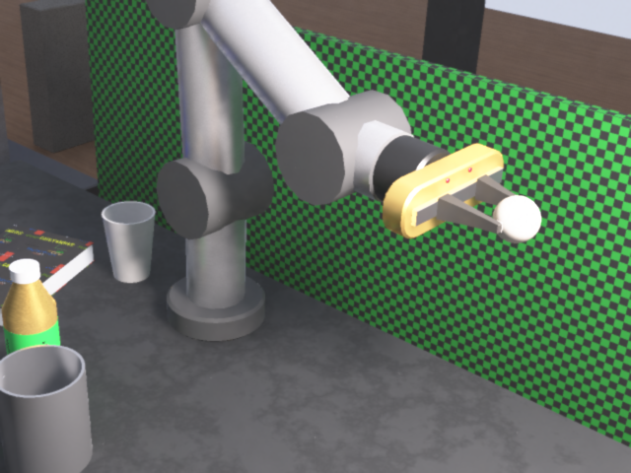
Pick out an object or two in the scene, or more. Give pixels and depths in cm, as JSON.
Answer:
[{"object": "book", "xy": [49, 254], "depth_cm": 127.2}, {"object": "cup", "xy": [129, 238], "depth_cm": 123.2}]

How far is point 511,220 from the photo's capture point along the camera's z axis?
80.3 centimetres

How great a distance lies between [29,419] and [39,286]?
0.16 m

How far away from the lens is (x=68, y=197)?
150.5 centimetres

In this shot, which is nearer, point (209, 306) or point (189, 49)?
point (189, 49)

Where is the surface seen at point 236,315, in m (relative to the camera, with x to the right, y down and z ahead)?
(-0.100, 0.100, 1.145)

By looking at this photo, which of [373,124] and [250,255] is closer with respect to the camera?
[373,124]

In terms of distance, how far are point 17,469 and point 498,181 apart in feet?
1.84

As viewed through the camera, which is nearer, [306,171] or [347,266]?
[306,171]

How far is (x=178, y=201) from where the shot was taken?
109.1 centimetres

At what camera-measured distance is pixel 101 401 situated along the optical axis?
1037 mm

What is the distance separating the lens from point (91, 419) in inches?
39.72

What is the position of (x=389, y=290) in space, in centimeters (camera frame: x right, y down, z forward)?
(11.5, 8.3, 140.2)

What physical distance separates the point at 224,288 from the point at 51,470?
327mm

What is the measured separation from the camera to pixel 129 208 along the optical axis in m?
1.28

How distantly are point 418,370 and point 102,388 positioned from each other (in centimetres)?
38.1

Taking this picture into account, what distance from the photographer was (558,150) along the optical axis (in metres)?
1.14

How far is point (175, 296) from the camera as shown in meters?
1.18
